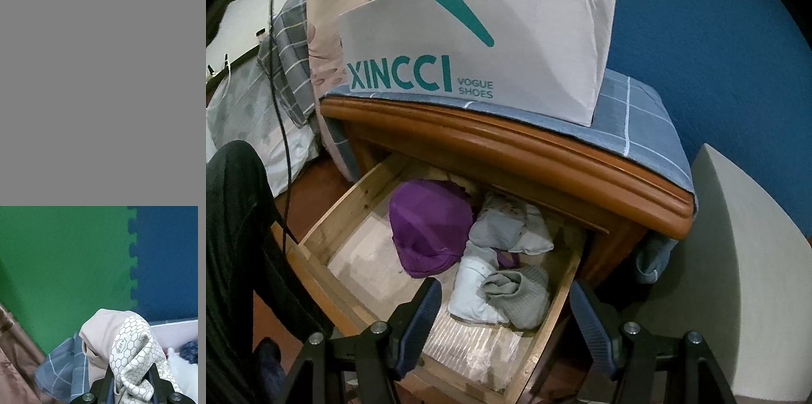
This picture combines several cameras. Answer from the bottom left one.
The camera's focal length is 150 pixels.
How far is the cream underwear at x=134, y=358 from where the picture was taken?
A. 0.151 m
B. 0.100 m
B
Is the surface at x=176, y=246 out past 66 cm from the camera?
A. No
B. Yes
A
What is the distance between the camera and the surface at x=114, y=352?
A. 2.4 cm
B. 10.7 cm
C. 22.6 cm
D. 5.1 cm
B
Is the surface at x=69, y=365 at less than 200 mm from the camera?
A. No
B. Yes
A
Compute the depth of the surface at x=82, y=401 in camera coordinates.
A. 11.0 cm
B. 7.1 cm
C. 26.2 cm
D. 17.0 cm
B
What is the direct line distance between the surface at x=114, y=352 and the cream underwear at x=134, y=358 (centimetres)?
1.5 cm
